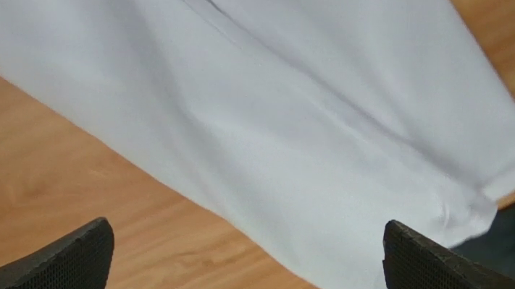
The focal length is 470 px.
what is distance of the white cloth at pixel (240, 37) to the camera
A: 173 mm B: 268 mm C: 111 mm
B
how much left or right till im lined up with the white cloth
Use millimetres.
5 mm left.
